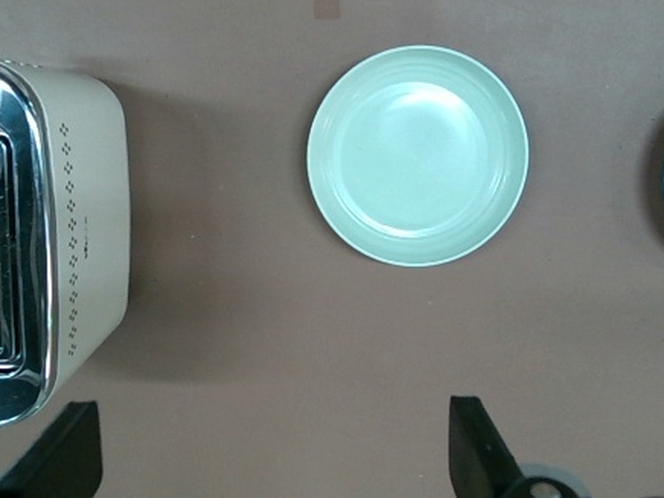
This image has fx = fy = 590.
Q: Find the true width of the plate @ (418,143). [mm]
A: Probably around 199 mm.
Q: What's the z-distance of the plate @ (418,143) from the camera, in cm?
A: Close to 54.6 cm.
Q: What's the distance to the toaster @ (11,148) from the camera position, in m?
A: I'd say 0.371 m.
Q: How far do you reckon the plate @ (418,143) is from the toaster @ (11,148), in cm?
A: Somewhere around 33.6 cm.
